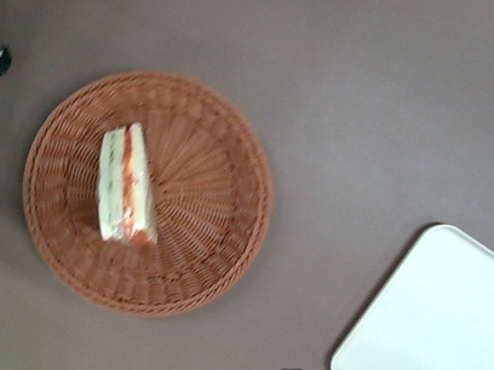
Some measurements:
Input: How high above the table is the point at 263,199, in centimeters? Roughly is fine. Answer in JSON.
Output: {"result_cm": 6}
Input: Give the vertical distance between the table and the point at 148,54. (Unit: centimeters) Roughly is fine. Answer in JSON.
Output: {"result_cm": 0}
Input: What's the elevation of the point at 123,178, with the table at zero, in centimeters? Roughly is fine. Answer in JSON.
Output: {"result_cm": 9}
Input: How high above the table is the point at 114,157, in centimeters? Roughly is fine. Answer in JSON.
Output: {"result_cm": 6}
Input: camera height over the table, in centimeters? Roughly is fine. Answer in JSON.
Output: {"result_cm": 61}
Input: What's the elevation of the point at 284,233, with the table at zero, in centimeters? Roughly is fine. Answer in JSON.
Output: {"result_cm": 0}
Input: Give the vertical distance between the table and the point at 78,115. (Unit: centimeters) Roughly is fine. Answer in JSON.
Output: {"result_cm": 4}
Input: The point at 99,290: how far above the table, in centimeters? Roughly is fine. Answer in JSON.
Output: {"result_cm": 4}
